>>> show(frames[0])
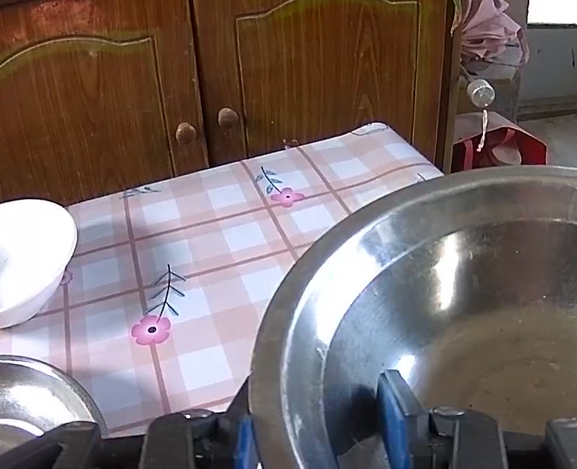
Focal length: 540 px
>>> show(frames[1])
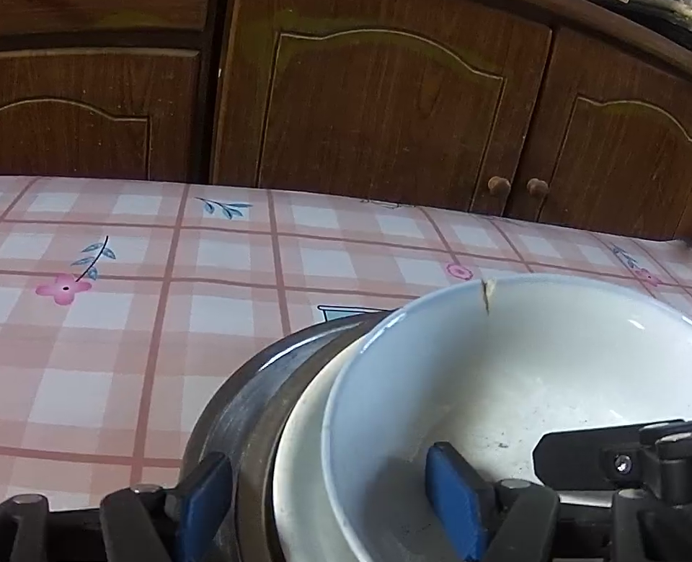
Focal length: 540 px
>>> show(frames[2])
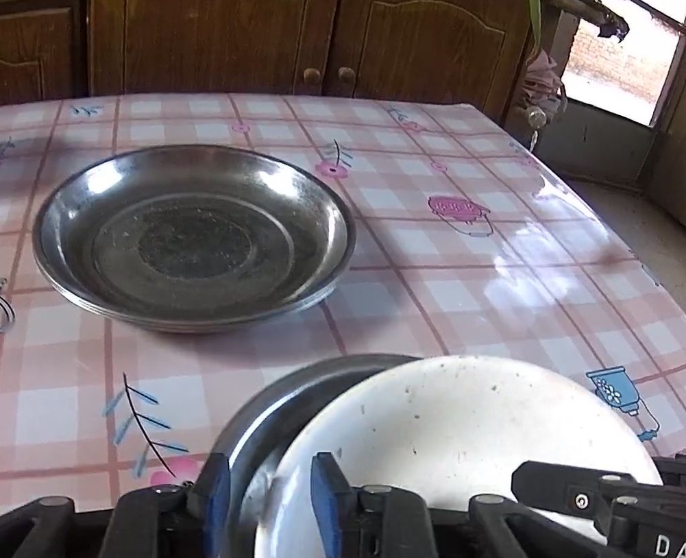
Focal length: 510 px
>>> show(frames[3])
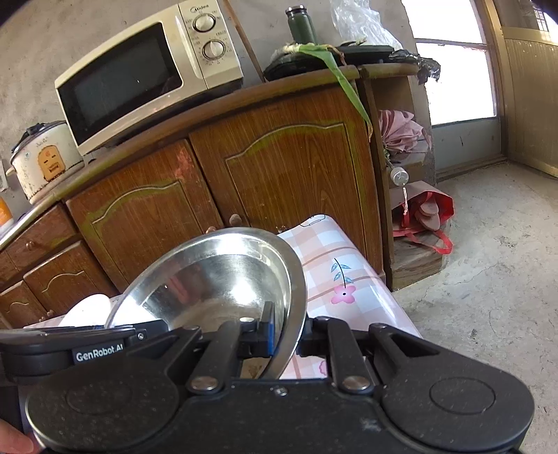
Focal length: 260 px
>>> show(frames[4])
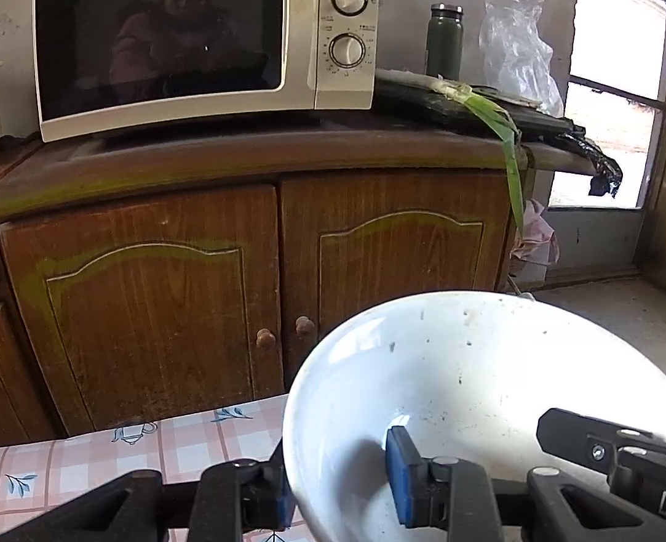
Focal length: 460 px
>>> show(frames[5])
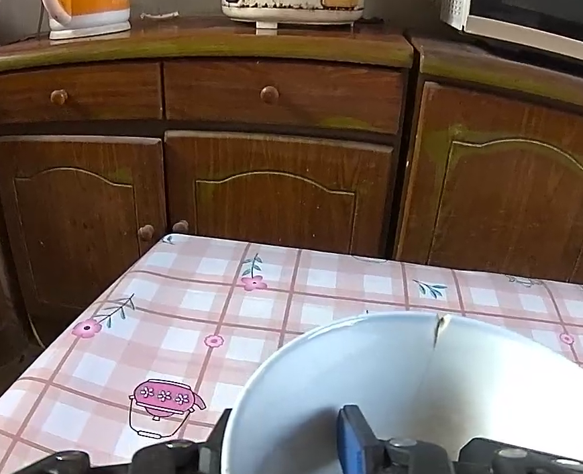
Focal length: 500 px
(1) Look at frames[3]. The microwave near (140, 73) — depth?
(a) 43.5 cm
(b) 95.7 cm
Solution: (a) 43.5 cm
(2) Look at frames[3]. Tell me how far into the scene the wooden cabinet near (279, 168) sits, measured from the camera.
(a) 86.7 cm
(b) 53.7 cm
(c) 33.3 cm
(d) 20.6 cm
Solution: (b) 53.7 cm
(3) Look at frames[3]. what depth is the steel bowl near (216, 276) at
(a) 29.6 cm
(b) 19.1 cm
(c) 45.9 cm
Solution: (b) 19.1 cm
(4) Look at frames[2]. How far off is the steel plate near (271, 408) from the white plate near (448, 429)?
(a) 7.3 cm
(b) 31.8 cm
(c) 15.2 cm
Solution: (a) 7.3 cm
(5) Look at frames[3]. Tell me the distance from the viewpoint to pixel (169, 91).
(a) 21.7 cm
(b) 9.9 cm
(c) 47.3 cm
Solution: (c) 47.3 cm
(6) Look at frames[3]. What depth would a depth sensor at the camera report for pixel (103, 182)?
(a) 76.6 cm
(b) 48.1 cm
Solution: (b) 48.1 cm
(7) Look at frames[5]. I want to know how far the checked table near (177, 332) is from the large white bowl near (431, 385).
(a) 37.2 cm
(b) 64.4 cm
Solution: (a) 37.2 cm
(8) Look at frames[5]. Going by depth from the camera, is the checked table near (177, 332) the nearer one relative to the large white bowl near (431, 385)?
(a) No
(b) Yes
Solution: (a) No
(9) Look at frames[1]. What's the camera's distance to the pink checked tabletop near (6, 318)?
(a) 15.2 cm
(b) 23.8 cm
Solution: (b) 23.8 cm
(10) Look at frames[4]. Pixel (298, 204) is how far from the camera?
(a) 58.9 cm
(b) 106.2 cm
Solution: (a) 58.9 cm
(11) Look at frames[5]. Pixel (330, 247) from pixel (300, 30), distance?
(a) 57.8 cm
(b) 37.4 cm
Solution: (b) 37.4 cm
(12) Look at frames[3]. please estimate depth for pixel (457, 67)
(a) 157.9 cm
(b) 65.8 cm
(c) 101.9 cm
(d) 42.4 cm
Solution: (c) 101.9 cm
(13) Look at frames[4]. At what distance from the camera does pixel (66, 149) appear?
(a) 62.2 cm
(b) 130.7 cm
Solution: (a) 62.2 cm
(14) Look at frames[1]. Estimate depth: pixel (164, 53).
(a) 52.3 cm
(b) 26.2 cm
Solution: (a) 52.3 cm
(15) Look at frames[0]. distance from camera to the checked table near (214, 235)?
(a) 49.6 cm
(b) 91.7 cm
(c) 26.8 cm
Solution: (a) 49.6 cm
